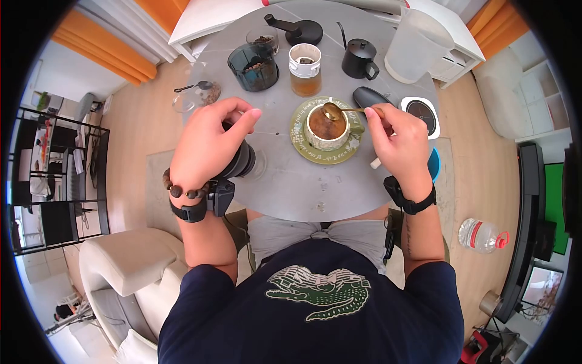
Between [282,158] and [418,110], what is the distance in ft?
1.22

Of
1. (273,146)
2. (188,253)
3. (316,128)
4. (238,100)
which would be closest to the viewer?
(238,100)

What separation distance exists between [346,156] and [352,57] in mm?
257

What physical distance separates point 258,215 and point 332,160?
313 millimetres

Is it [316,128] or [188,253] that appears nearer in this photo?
[188,253]

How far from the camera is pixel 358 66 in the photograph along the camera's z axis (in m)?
0.38

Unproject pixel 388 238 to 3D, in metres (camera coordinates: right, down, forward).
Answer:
(0.378, 0.188, 0.651)

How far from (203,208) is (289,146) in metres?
0.26

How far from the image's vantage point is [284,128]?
0.43m

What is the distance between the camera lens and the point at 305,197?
43.3 cm

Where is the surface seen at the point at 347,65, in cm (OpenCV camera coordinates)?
(14.2, -32.7, 39.1)

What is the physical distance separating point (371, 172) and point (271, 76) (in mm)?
345

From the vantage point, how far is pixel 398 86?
40.0 cm

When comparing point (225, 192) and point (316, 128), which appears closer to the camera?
point (225, 192)

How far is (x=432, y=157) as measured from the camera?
78.6 cm

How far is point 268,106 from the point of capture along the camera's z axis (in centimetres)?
43.5

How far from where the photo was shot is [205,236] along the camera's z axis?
27.5cm

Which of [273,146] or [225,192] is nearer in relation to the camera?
[225,192]

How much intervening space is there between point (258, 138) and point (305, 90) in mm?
169

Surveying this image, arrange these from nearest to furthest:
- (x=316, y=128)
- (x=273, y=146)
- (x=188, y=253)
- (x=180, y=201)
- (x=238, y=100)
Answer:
(x=180, y=201) < (x=238, y=100) < (x=188, y=253) < (x=316, y=128) < (x=273, y=146)

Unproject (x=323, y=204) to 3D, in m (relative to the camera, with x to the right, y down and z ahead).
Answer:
(0.070, 0.032, 0.428)

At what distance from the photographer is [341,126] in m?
0.36

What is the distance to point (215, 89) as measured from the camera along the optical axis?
0.44 m
